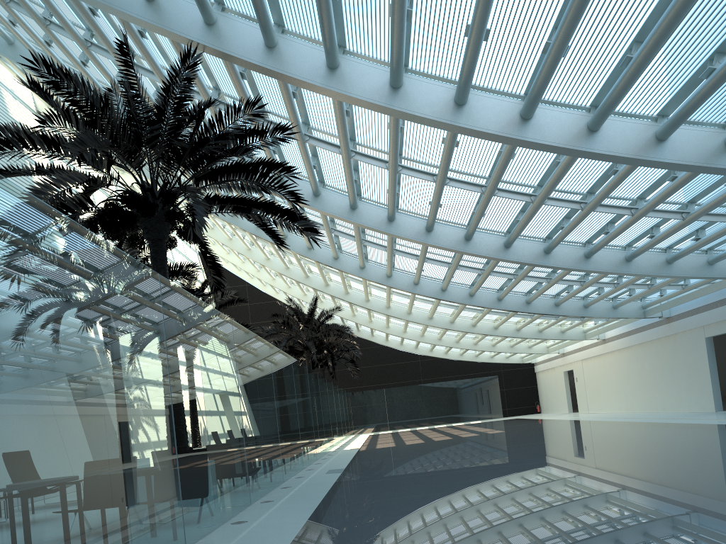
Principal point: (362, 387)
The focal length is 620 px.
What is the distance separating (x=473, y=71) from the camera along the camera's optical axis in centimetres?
797

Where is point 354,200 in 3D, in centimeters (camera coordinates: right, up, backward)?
(-21, 433, -1438)

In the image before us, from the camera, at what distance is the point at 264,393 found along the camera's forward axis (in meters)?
10.6

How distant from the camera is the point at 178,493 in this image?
5.79 meters

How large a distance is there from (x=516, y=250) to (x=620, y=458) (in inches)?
267

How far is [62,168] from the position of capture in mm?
9163

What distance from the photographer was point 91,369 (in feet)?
14.2

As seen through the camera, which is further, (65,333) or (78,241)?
(78,241)

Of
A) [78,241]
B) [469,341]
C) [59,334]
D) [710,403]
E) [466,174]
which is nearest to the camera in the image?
[59,334]

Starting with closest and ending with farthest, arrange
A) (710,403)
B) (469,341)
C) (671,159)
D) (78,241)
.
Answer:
1. (78,241)
2. (671,159)
3. (710,403)
4. (469,341)

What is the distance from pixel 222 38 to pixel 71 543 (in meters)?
7.94

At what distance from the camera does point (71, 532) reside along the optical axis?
3814mm

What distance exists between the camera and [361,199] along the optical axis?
49.5ft

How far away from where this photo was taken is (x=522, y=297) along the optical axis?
2080 centimetres

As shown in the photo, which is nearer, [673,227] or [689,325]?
[673,227]

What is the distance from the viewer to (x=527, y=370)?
39343 millimetres

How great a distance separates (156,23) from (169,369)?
20.0 feet

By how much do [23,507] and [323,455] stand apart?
1578 centimetres

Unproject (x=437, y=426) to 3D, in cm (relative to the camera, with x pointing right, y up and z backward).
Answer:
(448, -239, -3703)

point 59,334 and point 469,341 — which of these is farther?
point 469,341

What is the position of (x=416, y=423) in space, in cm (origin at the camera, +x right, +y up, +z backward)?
(330, -229, -3813)

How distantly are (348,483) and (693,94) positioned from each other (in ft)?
24.3

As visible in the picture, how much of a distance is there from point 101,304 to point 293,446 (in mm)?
8833
